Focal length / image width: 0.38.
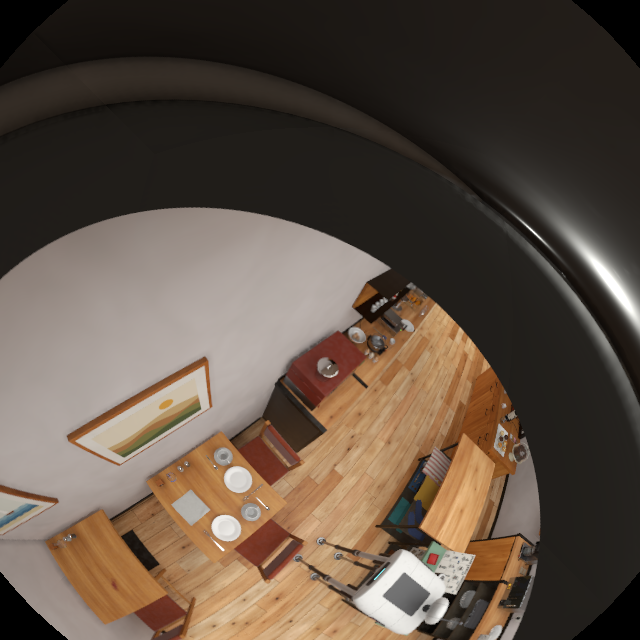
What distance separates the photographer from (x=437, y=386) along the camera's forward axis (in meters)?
3.793

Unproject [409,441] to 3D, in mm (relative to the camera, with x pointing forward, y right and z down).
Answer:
(2920, 1224, 1662)

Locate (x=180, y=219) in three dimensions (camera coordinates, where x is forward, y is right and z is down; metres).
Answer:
(0.421, -0.288, -0.208)

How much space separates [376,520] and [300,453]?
1.219 meters

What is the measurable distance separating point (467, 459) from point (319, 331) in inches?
85.89

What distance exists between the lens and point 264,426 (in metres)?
1.774

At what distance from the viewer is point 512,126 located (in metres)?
0.128

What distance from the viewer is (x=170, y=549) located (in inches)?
48.54

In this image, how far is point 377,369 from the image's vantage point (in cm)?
236.5

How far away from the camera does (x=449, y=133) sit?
34.0cm

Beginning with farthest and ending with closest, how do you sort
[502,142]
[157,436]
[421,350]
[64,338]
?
1. [421,350]
2. [157,436]
3. [64,338]
4. [502,142]

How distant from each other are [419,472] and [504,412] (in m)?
1.471

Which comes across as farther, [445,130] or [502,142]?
[445,130]

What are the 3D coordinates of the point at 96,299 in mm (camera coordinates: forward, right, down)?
(361, -468, -43)

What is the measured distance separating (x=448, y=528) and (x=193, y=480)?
7.329 ft

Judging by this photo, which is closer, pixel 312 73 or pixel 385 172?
pixel 385 172

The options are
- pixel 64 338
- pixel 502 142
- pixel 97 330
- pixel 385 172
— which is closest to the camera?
pixel 385 172

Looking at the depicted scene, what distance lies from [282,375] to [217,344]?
3.613ft

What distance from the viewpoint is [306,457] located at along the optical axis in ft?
7.873

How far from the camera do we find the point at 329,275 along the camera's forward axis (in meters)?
1.219

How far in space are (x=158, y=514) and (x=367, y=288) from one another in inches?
111.97

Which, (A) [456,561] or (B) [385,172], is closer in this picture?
(B) [385,172]

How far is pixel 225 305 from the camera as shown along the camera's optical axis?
754 millimetres
